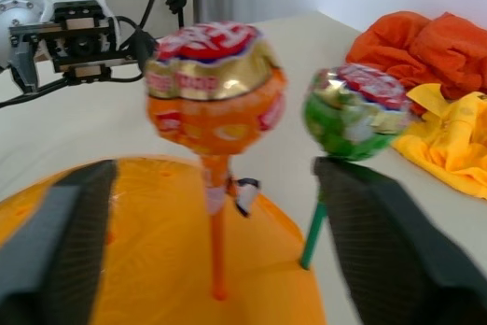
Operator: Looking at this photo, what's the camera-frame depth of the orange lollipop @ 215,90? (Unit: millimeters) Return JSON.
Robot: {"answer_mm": 91}
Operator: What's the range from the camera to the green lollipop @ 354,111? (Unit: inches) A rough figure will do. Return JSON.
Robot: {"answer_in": 4}
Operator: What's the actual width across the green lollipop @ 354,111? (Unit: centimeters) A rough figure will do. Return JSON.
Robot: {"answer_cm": 3}
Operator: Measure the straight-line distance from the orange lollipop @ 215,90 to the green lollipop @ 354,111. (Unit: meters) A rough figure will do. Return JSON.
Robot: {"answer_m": 0.04}
